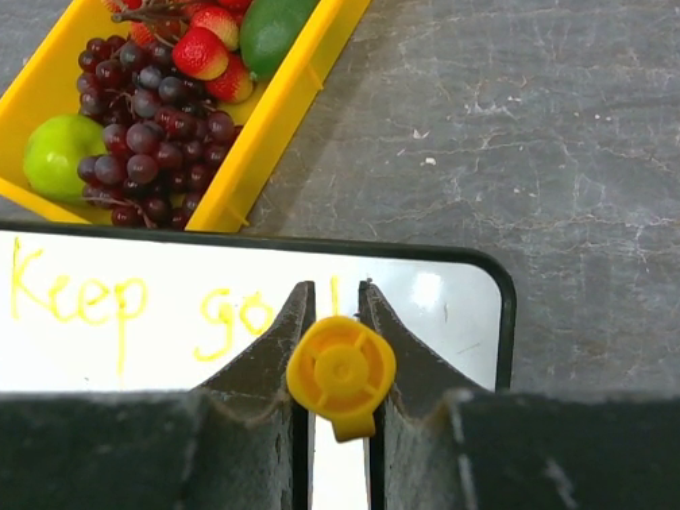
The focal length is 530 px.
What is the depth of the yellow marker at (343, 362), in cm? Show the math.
Real size ≈ 1.6 cm
Edge pixels: (322, 417), (360, 322)
Size in the image = sqrt((360 - 322)^2 + (417 - 322)^2) = 102 px
Distance from the camera = focal length * real size / size in the image = 530 * 1.6 / 102 = 8.3 cm
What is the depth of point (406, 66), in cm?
42.0
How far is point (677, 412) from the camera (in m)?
0.034
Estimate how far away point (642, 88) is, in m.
0.361
